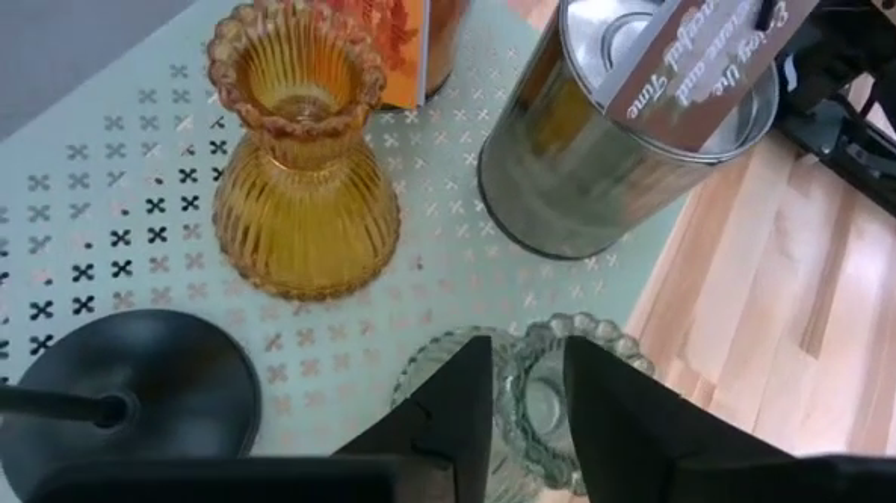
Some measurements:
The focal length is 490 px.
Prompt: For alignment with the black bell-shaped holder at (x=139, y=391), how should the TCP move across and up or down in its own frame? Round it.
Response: left: 0.12 m, down: 0.03 m

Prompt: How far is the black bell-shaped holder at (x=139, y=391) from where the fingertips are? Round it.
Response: 0.12 m

